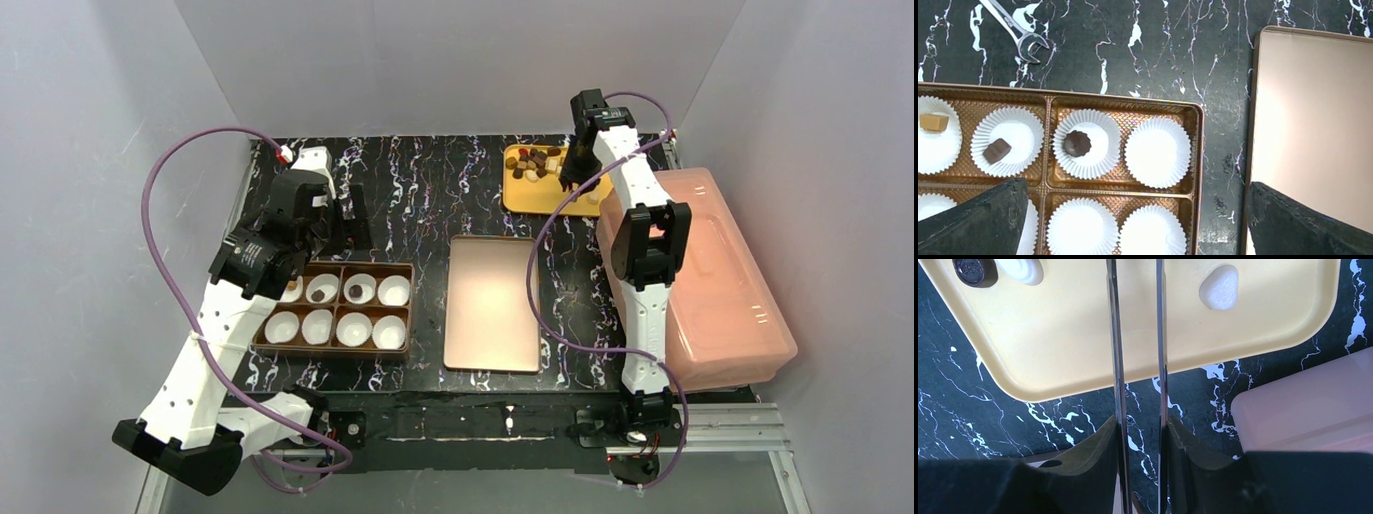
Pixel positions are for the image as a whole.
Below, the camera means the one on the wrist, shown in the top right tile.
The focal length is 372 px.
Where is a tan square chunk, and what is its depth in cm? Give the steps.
Pixel: (934, 121)
Opposite edges: (920, 121), (947, 124)
Size in pixels = sqrt((947 - 920)^2 + (124 - 121)^2) = 27 px
Real size: about 2.6 cm
Distance from the camera = focal length * real size / size in pixels = 372 * 2.6 / 27 = 35.8 cm
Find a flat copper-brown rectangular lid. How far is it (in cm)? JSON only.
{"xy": [1324, 158], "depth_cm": 46.2}
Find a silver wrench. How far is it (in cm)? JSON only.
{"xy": [990, 1], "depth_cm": 40.9}
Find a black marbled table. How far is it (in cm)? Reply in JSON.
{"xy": [1169, 4], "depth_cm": 43.9}
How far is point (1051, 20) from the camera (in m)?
0.420
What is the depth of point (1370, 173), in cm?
47.0
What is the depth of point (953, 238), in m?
0.092
